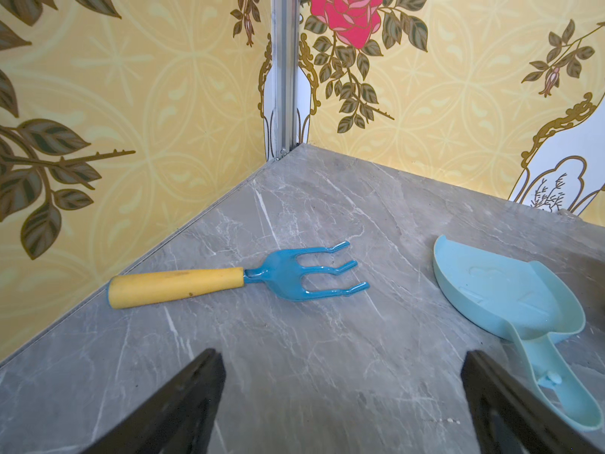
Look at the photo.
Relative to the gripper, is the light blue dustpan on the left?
nope
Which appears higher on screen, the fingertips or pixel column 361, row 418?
the fingertips
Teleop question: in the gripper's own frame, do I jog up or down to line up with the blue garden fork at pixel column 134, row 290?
down
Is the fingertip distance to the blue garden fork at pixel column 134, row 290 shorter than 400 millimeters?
yep
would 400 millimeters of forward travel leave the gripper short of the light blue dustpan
nope
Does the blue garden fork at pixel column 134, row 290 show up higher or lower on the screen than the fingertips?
higher
